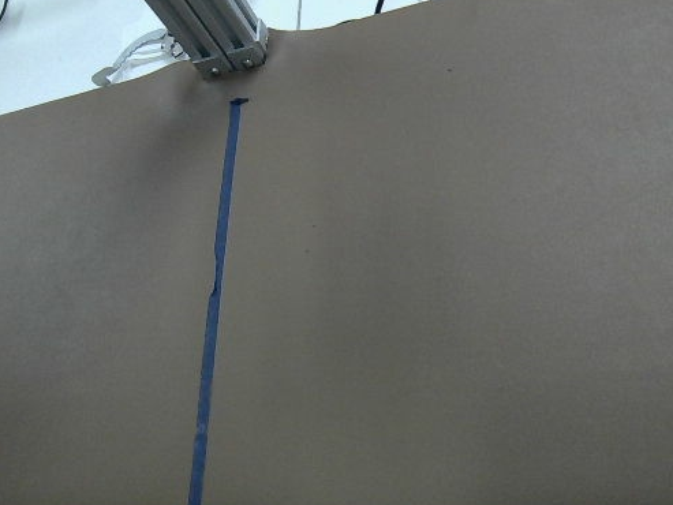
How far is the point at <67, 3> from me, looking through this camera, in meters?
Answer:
0.916m.
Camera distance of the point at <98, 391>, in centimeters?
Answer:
47.7cm.
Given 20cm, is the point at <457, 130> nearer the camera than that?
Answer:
No.
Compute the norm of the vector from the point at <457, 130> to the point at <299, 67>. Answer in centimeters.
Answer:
16.1cm.
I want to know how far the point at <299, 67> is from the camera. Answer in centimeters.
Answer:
54.3cm.
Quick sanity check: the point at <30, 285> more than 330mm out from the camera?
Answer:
Yes.
